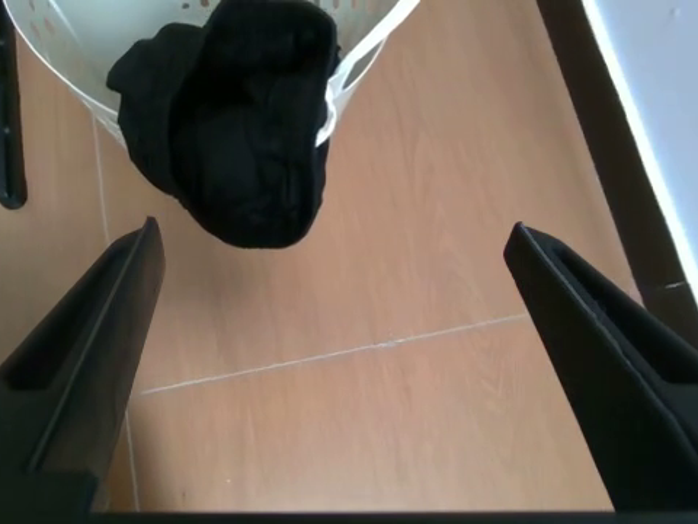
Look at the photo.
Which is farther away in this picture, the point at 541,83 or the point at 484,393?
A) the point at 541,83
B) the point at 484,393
A
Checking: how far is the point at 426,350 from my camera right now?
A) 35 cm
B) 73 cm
B
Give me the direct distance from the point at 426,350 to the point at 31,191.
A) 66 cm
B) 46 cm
A
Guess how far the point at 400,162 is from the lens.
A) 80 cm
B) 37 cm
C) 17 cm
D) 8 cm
A
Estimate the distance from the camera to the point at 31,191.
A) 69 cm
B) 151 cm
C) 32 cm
A
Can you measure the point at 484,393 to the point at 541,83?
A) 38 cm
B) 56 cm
B
